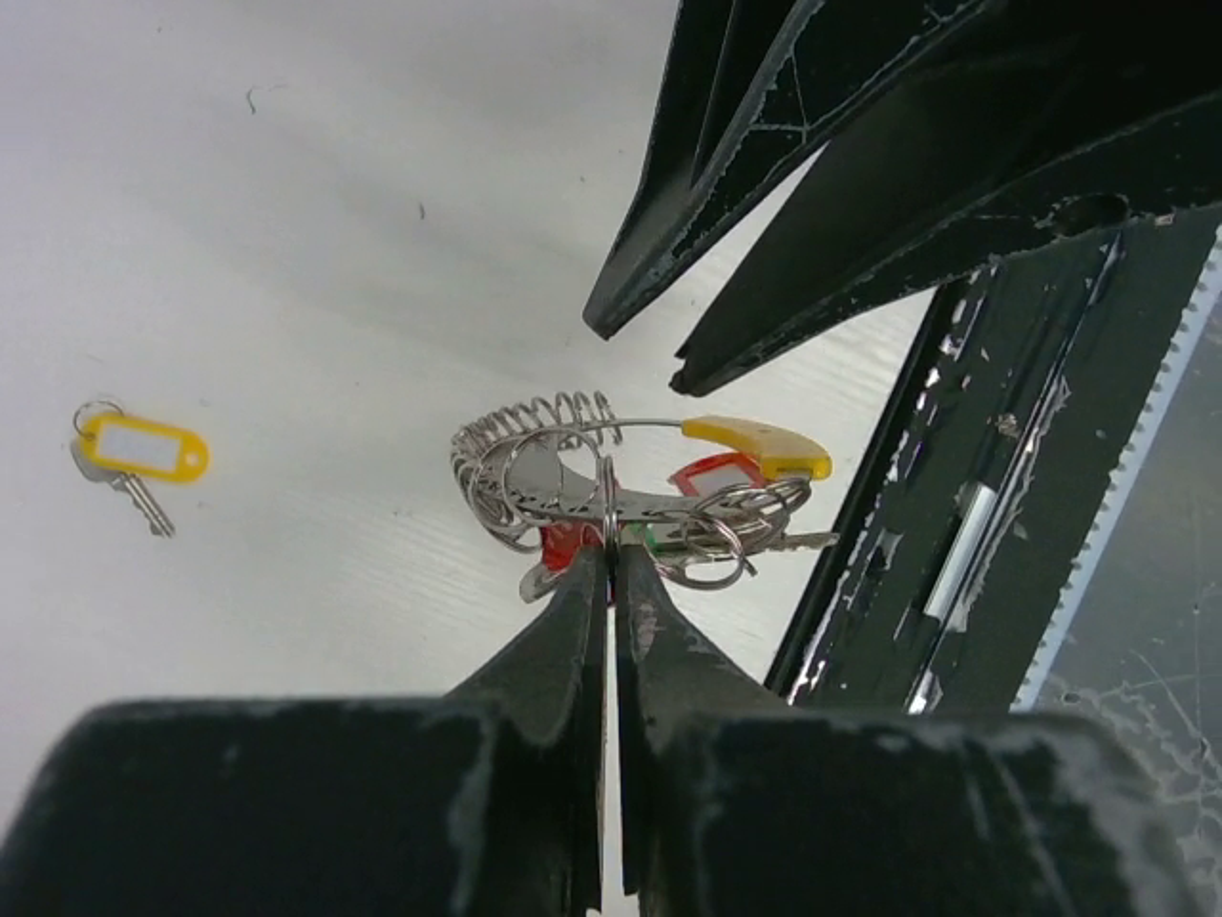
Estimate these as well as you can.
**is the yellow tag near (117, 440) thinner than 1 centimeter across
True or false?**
false

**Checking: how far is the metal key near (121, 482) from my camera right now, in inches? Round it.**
12 inches

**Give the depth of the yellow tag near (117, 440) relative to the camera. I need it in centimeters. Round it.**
30 centimeters

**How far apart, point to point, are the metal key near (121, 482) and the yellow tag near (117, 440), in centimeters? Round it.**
2 centimeters

